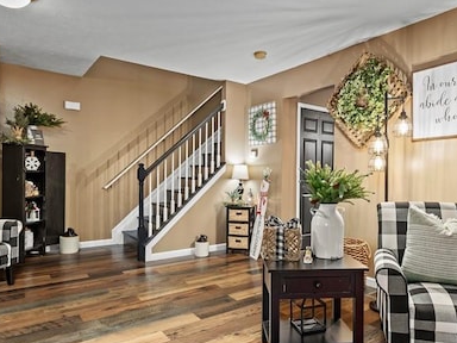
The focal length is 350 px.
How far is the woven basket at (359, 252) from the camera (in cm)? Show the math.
Edge pixels: (344, 241), (371, 257)
Physical size ≈ 29.8 cm
Apparent size = √((371 − 344)² + (257 − 241)²) = 31 px
Depth = focal length × physical size ÷ apparent size = 350 × 29.8 ÷ 31 = 336.5 cm
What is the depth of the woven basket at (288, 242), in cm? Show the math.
Edge pixels: (262, 244), (301, 244)
Physical size ≈ 23.6 cm
Apparent size = 301 − 262 = 39 px
Depth = focal length × physical size ÷ apparent size = 350 × 23.6 ÷ 39 = 211.8 cm
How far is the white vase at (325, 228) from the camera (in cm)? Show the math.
Edge pixels: (327, 203), (327, 259)
Physical size ≈ 33.7 cm
Apparent size = 259 − 203 = 56 px
Depth = focal length × physical size ÷ apparent size = 350 × 33.7 ÷ 56 = 210.6 cm
